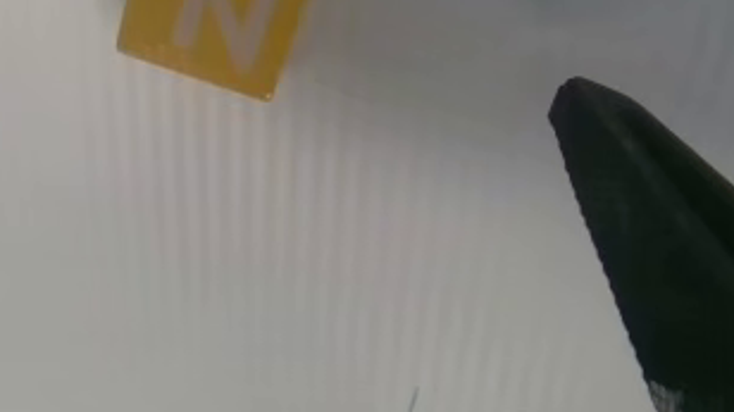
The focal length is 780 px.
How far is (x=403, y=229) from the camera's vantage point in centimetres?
16.6

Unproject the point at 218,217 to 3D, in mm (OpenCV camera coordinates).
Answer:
(-32, 3, 166)

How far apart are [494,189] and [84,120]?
0.277ft

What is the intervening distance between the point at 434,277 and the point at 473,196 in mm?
21

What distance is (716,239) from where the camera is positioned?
0.096 metres

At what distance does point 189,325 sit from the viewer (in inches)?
7.11

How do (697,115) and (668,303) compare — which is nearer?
(668,303)

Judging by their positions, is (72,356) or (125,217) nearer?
(125,217)

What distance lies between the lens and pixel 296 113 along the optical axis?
0.502 ft

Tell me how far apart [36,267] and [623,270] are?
12.7cm

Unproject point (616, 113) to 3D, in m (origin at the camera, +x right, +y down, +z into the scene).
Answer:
(0.034, -0.013, 0.117)

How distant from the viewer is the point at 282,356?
18.4cm

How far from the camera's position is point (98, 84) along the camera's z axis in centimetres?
15.0

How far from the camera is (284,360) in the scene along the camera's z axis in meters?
0.185

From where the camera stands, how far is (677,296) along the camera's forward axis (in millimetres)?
100

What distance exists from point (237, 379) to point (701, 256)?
121mm

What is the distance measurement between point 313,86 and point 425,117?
0.022 metres

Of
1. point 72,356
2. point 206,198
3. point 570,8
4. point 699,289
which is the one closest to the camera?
point 699,289

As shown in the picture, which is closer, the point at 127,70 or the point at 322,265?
the point at 127,70

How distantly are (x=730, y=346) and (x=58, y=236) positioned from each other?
133 mm

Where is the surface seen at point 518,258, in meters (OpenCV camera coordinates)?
(0.030, 0.010, 0.169)

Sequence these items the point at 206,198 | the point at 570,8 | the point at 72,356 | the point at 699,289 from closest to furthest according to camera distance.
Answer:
the point at 699,289, the point at 570,8, the point at 206,198, the point at 72,356

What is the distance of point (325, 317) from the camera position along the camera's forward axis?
7.02 inches
